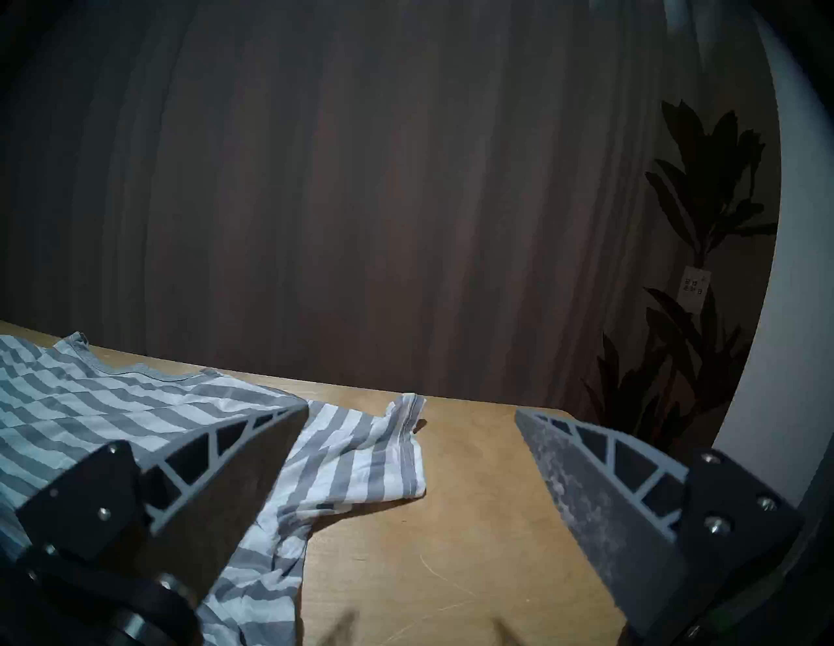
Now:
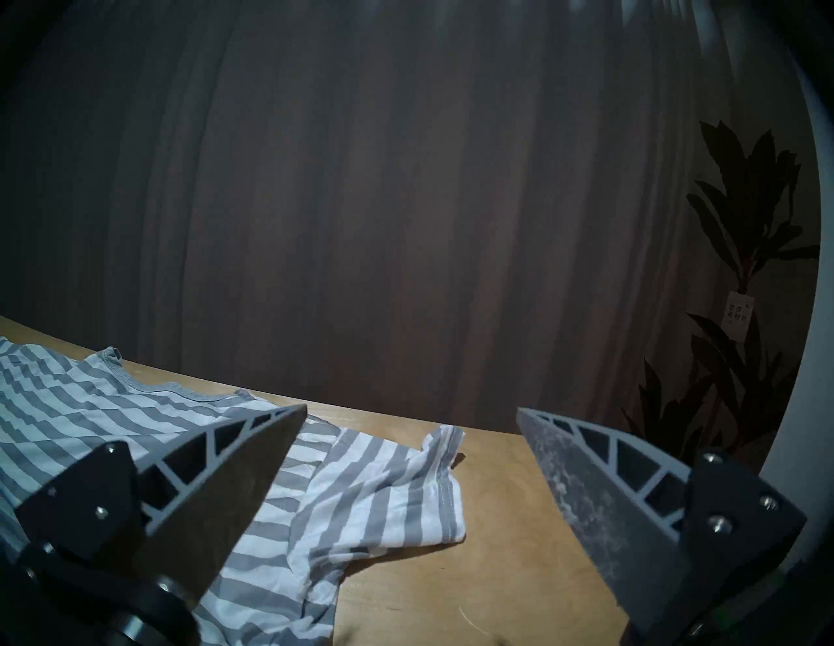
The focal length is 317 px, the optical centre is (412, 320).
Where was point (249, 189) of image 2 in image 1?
[209, 168]
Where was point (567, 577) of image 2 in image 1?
[521, 527]
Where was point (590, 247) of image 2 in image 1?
[550, 224]
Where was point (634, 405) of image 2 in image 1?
[594, 376]
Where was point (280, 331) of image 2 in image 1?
[245, 313]
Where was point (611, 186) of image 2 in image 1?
[572, 165]
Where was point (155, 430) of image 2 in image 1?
[124, 409]
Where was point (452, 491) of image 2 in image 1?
[414, 452]
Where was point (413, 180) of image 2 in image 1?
[377, 158]
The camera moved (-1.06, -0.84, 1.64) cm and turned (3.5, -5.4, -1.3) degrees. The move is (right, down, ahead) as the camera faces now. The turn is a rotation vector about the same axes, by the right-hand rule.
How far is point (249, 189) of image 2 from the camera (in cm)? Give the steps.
Match in image 1: (209, 168)
Lens distortion: too large to triangulate
Estimated depth ~ 92.7 cm
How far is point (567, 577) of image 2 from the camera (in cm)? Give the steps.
Match in image 1: (521, 527)
Lens distortion: too large to triangulate
Estimated depth ~ 21.6 cm
